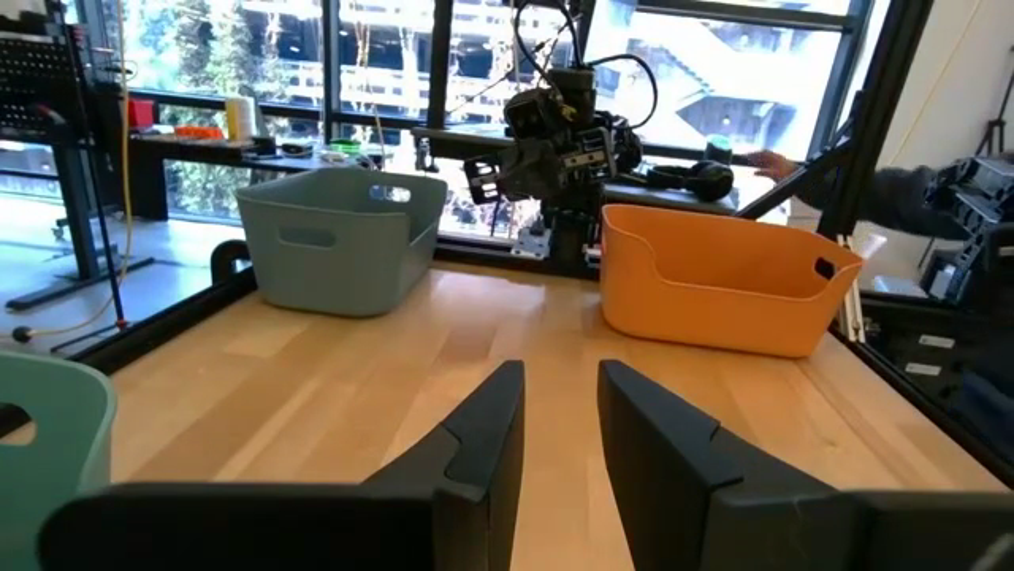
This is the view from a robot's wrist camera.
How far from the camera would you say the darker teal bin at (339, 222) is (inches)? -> 19.6 in.
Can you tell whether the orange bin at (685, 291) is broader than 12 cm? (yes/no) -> Yes.
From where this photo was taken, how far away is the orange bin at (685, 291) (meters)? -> 0.543 m.
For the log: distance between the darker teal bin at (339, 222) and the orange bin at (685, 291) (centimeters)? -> 36.0 cm.
